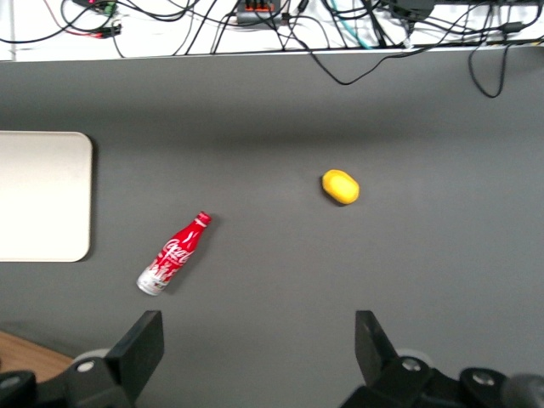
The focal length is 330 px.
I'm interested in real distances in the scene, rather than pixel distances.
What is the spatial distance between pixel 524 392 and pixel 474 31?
0.86 metres

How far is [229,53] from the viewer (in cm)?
71.5

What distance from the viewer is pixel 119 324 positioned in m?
0.68

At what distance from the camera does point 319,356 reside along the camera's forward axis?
2.261 feet

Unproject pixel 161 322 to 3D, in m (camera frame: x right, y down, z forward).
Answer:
(-0.051, 0.052, 0.144)

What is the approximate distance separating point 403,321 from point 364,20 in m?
0.67

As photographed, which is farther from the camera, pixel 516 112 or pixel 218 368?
pixel 516 112

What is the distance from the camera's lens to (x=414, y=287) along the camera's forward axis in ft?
2.31

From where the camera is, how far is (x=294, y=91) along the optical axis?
2.345ft

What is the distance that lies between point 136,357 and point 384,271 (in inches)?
25.97

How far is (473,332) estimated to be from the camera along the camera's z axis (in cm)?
70.4

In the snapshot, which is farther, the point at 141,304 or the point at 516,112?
the point at 516,112

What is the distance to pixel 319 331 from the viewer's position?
69.1cm

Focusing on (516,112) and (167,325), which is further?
(516,112)

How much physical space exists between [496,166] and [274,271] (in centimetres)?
54.5

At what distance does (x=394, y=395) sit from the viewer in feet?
0.26

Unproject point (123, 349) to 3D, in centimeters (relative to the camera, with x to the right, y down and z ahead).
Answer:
(-5.1, 4.8, 10.8)
